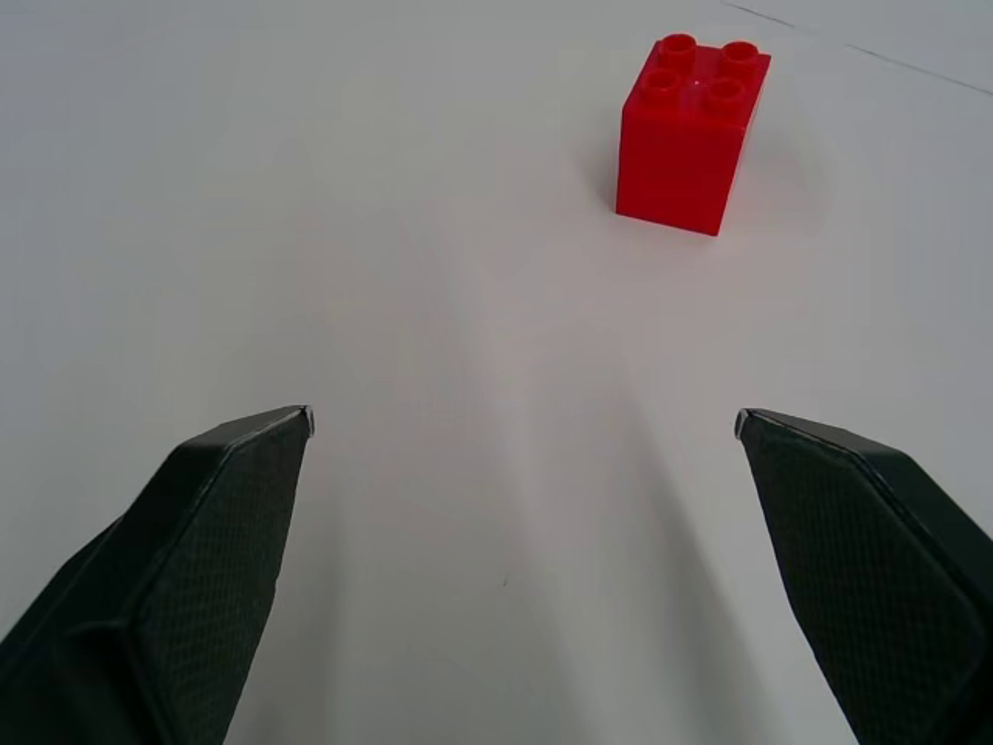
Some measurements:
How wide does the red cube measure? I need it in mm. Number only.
32

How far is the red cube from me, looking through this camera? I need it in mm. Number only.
157

